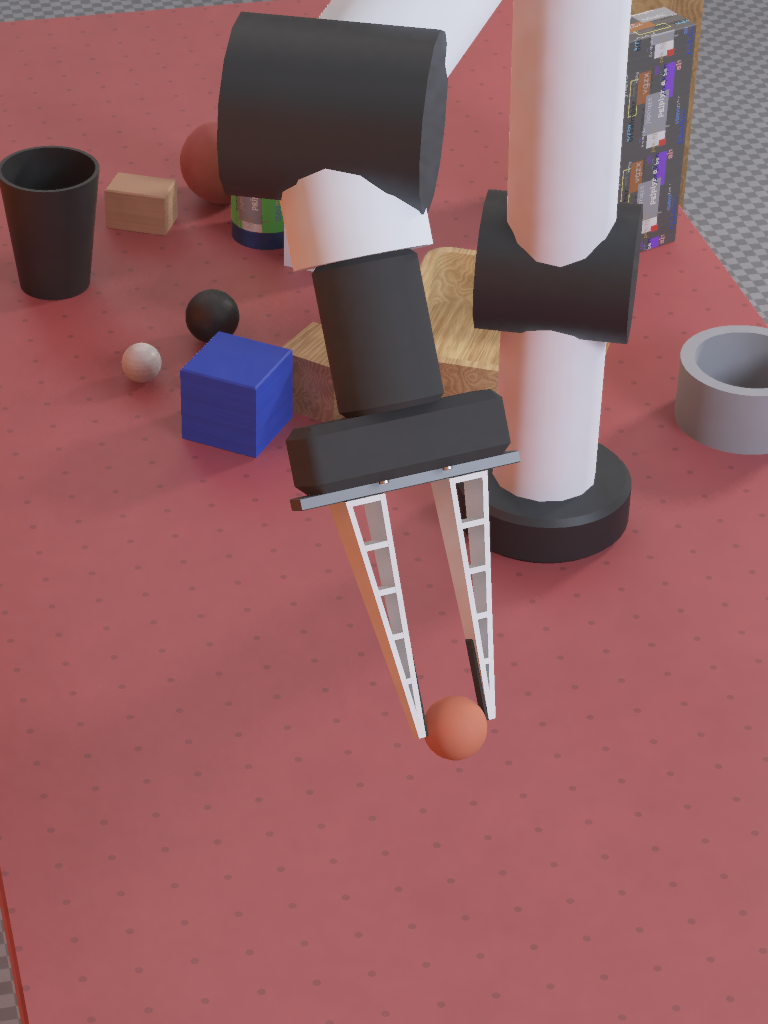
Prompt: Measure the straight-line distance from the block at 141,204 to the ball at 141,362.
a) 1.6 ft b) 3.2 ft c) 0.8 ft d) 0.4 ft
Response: c

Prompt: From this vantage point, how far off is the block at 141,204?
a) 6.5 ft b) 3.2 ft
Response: a

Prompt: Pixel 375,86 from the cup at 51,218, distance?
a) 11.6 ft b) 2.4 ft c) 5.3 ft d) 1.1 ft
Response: b

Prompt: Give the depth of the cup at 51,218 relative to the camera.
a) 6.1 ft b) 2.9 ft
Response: a

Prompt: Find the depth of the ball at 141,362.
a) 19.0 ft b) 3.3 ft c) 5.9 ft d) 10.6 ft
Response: c

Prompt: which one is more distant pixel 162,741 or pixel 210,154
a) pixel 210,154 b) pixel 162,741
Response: a

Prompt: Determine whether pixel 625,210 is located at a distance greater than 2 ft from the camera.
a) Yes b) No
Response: a

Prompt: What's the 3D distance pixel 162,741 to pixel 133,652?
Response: 0.3 ft

